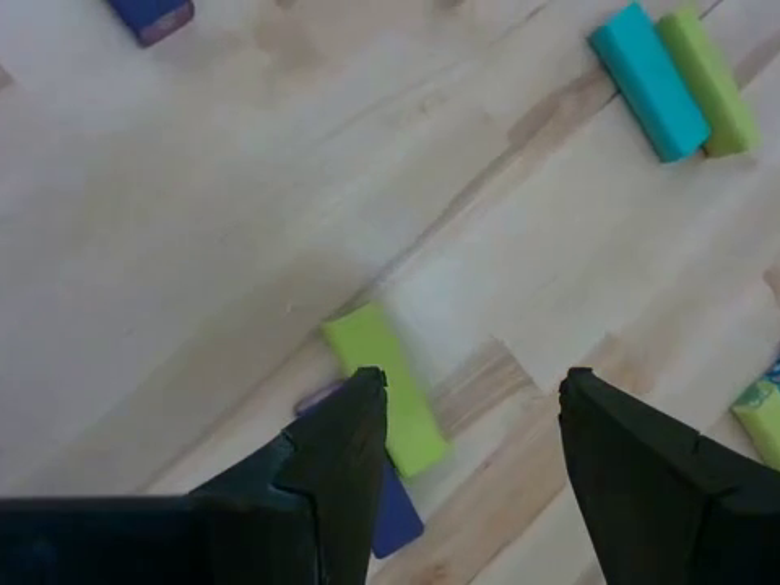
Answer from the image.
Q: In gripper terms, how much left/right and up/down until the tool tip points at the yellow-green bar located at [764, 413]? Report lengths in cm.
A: Right by 17.3 cm, down by 10.1 cm.
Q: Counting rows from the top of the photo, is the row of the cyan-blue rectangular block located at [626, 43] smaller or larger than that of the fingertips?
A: Smaller.
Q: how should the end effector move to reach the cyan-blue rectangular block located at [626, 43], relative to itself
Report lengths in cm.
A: Right by 8.2 cm, up by 8.4 cm, forward by 17.4 cm.
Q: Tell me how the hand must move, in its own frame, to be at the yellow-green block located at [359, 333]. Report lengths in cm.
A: Left by 3.8 cm, down by 3.3 cm, forward by 10.3 cm.
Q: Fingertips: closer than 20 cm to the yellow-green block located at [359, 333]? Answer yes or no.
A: Yes.
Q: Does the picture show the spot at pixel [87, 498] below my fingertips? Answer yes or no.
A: Yes.
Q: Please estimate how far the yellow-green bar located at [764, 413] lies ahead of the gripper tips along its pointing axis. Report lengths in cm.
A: Approximately 15.0 cm.
